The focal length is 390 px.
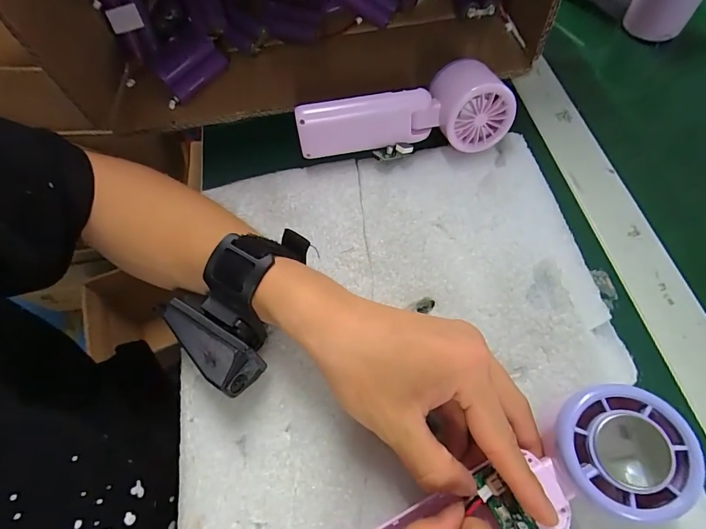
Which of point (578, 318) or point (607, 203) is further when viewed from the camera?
point (607, 203)

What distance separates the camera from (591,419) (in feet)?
0.592

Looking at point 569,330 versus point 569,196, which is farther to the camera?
point 569,196

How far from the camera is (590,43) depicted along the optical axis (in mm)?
448

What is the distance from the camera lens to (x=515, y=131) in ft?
1.068

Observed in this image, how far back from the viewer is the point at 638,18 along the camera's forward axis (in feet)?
1.264

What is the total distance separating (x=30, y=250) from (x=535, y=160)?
0.357m

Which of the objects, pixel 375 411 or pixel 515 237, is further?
pixel 515 237

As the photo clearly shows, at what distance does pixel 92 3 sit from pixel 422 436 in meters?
0.470

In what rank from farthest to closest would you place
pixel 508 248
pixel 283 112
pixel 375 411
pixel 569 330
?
1. pixel 283 112
2. pixel 508 248
3. pixel 569 330
4. pixel 375 411

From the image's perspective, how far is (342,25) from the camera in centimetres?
41.8

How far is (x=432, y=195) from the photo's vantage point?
30.6 cm

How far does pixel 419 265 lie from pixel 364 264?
0.129 feet

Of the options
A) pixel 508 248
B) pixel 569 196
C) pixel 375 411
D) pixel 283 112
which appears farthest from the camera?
pixel 283 112

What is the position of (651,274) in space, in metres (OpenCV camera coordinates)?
(0.213, 0.007, 0.278)

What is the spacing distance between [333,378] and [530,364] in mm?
131

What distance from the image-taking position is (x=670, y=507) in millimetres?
163

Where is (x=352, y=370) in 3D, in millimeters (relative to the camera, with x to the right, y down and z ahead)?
(0, 51, 187)

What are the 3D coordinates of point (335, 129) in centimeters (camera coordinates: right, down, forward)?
(-1.4, -10.6, 30.6)

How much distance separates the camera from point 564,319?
0.837ft

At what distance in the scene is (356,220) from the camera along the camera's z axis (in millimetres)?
299

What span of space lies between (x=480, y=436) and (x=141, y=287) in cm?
94.3

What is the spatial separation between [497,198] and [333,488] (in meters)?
0.230
